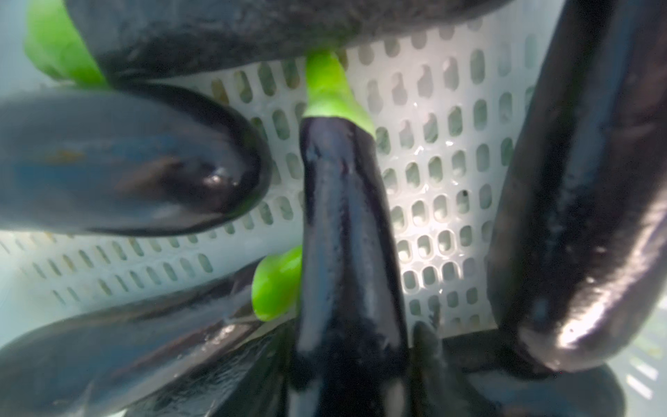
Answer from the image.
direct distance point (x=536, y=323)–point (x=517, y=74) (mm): 86
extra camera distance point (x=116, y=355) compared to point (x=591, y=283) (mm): 22
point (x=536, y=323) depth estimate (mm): 80
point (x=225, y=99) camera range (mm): 95
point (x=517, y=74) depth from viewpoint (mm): 90
